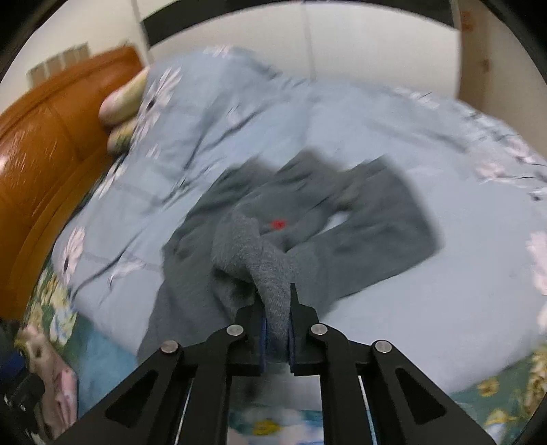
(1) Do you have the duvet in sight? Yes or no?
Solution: Yes.
